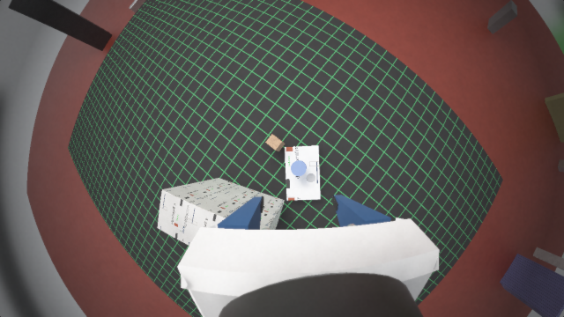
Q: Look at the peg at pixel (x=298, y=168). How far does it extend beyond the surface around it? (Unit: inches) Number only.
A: 1.5
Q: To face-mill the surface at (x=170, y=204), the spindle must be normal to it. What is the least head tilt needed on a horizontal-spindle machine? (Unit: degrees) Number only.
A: 90
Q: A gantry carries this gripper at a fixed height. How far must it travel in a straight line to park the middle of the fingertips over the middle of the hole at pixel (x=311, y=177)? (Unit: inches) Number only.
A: 0.7
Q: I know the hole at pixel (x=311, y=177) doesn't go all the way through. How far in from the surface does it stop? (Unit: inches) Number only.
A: 0.3
